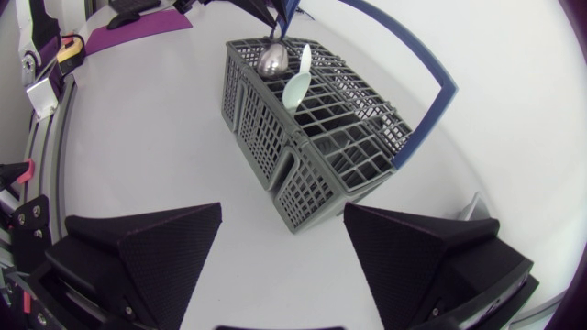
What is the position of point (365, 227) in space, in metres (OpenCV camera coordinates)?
(0.033, 0.030, 0.079)

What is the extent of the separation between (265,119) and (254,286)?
0.169 meters

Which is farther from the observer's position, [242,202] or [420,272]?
[242,202]

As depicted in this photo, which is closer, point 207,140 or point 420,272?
point 420,272

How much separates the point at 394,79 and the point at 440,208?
495 mm

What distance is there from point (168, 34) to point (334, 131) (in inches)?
21.17

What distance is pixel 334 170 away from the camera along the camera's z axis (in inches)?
5.63

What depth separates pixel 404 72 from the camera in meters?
0.598

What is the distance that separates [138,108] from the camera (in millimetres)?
268

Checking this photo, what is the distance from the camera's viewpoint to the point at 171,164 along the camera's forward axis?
0.773ft

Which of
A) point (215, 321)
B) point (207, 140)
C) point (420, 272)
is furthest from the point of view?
point (207, 140)

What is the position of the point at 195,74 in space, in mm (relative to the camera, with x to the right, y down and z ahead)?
(-169, -152, 350)

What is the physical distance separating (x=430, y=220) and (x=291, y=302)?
0.189m

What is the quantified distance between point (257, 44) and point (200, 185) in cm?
18.6

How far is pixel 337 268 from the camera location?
21.6cm

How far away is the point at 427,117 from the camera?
0.129 metres

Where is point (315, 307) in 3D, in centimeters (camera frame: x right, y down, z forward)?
(3.3, 16.7, 18.1)

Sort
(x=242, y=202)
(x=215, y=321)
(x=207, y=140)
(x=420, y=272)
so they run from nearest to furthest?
1. (x=420, y=272)
2. (x=215, y=321)
3. (x=242, y=202)
4. (x=207, y=140)

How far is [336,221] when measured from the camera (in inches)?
9.99

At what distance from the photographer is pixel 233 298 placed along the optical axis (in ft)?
0.553

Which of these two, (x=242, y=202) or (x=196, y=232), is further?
(x=242, y=202)

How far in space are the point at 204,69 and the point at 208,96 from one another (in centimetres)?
9.0

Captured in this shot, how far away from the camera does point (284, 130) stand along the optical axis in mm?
167
